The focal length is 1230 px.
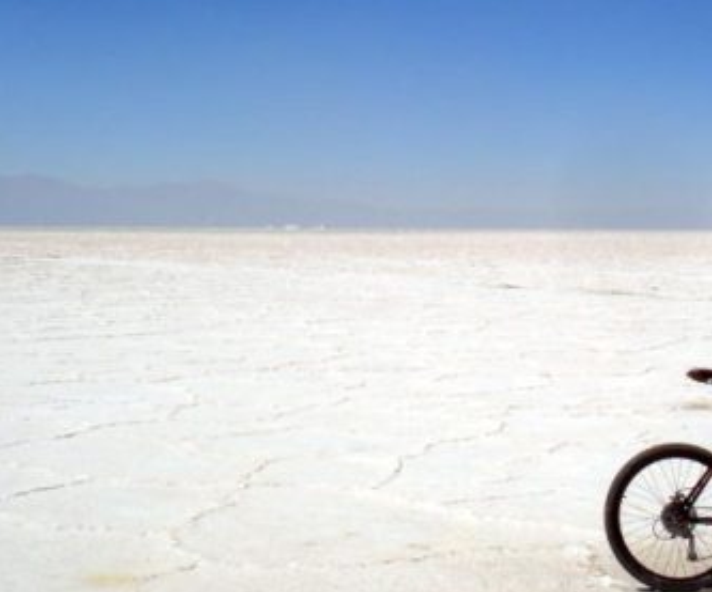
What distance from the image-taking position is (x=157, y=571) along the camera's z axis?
419 cm

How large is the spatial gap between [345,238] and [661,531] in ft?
139

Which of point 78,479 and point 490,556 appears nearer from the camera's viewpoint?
point 490,556

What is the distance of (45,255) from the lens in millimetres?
27885

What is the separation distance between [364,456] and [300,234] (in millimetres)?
49491

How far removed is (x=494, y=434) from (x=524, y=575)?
7.82 ft

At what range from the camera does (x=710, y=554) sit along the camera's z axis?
4304 millimetres

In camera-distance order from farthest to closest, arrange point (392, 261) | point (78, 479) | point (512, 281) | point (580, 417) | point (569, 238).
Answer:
point (569, 238)
point (392, 261)
point (512, 281)
point (580, 417)
point (78, 479)

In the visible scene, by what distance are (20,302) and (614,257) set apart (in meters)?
17.8

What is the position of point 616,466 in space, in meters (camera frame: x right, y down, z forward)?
(1.23, 0.81, 5.78)

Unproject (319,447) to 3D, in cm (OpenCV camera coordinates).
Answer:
(-18, 75, 615)

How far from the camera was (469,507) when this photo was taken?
501 centimetres

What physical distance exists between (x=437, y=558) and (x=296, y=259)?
21984 mm

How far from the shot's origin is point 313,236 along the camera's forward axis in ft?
166

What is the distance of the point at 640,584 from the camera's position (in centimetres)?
402

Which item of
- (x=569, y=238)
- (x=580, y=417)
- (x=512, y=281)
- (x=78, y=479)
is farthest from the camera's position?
(x=569, y=238)

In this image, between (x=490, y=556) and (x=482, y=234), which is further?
(x=482, y=234)

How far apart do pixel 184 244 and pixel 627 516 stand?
33.2 metres

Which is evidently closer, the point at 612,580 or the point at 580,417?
the point at 612,580

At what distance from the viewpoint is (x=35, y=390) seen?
785 cm

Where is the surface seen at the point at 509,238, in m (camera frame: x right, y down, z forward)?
(6.03, -2.25, 47.70)

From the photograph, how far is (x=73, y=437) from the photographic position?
21.0 ft

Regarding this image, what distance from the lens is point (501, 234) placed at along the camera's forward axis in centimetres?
5702
